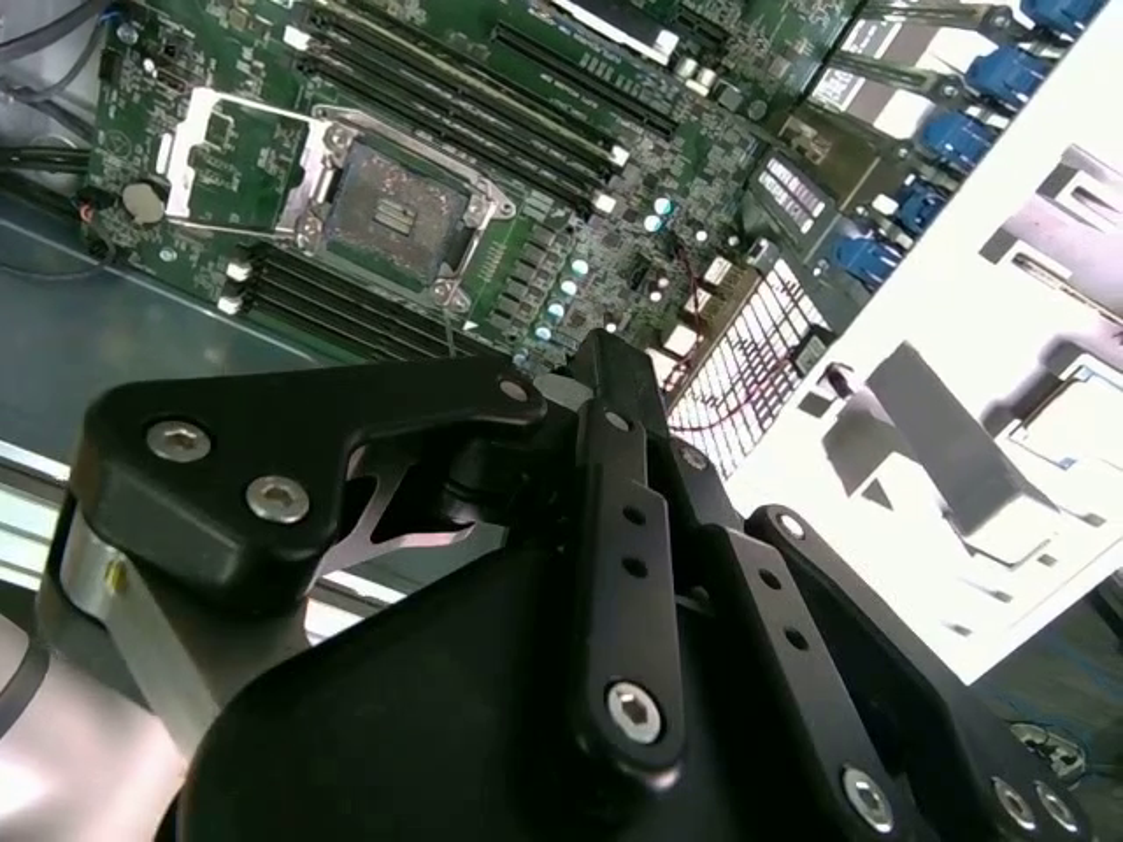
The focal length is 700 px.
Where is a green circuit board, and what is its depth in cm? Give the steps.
Pixel: (618, 165)
Opposite edges: (90, 185), (744, 185)
Size in pixels = 744 - 90 = 654 px
Real size ~ 32.0 cm
Distance = focal length * real size / size in pixels = 700 * 32.0 / 654 = 34.3 cm
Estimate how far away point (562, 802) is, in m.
0.062
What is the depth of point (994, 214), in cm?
18.5
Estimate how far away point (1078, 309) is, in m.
0.368
